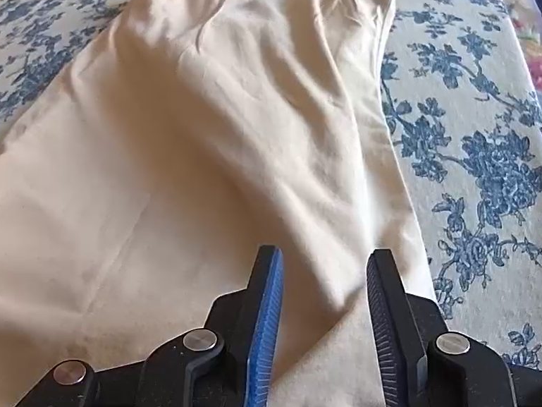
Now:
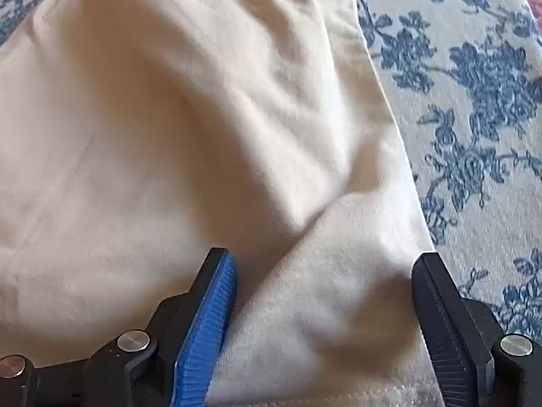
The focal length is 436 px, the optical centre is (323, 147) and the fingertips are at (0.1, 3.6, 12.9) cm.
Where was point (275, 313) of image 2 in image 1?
[322, 375]
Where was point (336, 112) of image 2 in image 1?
[365, 204]
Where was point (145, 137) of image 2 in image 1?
[196, 218]
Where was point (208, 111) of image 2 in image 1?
[258, 202]
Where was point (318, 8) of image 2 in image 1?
[349, 100]
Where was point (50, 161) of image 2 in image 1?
[105, 231]
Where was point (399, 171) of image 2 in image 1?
[418, 259]
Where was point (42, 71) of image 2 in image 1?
[86, 135]
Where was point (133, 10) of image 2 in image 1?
[177, 87]
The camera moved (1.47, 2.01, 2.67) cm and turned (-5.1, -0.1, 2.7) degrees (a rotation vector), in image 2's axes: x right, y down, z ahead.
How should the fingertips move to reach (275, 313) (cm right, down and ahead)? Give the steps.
Same point in image 1: (322, 375)
Lens distortion: too large to triangulate
Depth by eye ~ 10.4 cm
Right of the camera ~ -1.2 cm
Down from the camera ~ 4.2 cm
Offset = (right, down, depth) - fingertips = (-1.2, 4.2, 10.4) - (0.1, 3.6, 12.9) = (-1.3, 0.6, -2.5) cm
Between the fingers? maybe
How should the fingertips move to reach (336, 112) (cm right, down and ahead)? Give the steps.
Same point in image 1: (365, 204)
Lens distortion: small
Without the rotation = (365, 204) rotated by (5.1, 0.1, -2.7) degrees = (367, 163)
Disparity in y = 163 - 112 = 51 px
Pixels from centre = 163 - 147 = 16 px
Depth = (focal length * move down - pixels from centre * move ahead) / disparity = (436 * 2.01 - 16 * 2.67) / 51 = (876.36 - 42.72) / 51 = 833.64 / 51 = 16.3 cm
Right of the camera = (x - centre x) * depth / focal length = (336 - 323) * 16.3 / 436 = 0.5 cm
Down from the camera = (y - centre y) * depth / focal length = (112 - 147) * 16.3 / 436 = -1.3 cm
Offset = (right, down, depth) - fingertips = (0.5, -1.3, 16.3) - (0.1, 3.6, 12.9) = (0.4, -4.9, 3.4) cm
Between the fingers? no
